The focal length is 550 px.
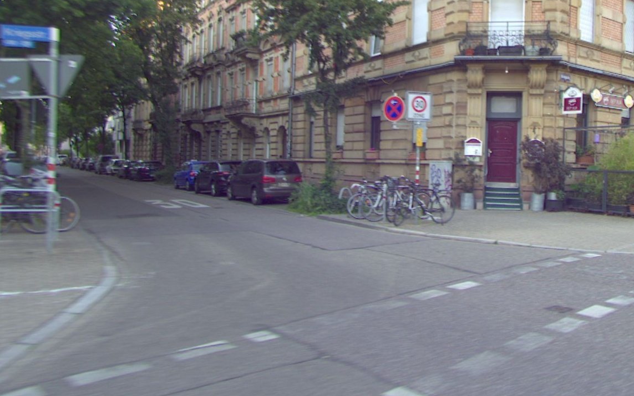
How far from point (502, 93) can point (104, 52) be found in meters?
24.1

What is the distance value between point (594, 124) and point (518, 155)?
3.00 meters

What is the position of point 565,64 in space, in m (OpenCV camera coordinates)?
(7.52, -3.89, 15.72)

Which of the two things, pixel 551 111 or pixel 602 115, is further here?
pixel 602 115

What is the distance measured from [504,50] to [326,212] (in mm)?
7009

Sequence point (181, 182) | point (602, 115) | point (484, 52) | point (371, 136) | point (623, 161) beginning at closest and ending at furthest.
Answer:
point (623, 161) → point (484, 52) → point (602, 115) → point (371, 136) → point (181, 182)

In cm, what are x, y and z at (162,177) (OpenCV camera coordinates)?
(-932, -127, 3539)

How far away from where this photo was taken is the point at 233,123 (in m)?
32.9

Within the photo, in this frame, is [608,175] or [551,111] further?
[551,111]

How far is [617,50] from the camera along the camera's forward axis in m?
17.4

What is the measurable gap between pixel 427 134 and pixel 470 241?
8.00 metres

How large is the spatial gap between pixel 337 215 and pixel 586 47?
9.44 m

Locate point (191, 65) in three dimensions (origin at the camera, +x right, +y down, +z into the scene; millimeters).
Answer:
(-9627, -9950, 43996)

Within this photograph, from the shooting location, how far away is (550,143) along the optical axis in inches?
624

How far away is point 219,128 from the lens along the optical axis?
1493 inches

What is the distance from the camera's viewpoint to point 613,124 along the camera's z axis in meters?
17.5

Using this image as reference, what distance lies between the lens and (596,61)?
54.8 ft

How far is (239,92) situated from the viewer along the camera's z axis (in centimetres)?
3485

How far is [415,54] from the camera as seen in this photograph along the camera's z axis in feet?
60.4

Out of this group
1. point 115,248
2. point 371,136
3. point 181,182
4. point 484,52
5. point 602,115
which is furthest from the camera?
point 181,182

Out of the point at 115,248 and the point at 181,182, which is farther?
the point at 181,182

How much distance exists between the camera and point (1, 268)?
310 inches

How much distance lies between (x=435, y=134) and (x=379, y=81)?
385 cm
